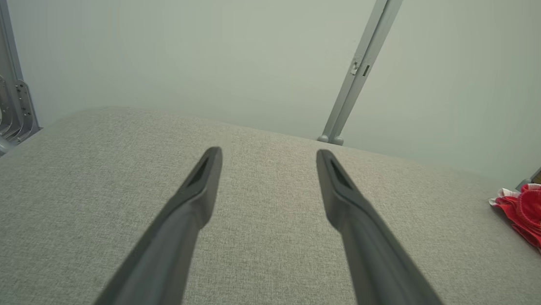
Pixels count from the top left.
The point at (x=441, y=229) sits 0.331 metres from the camera.
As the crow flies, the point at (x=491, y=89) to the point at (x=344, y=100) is 0.442 metres.
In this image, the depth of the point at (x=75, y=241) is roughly 0.198 metres.
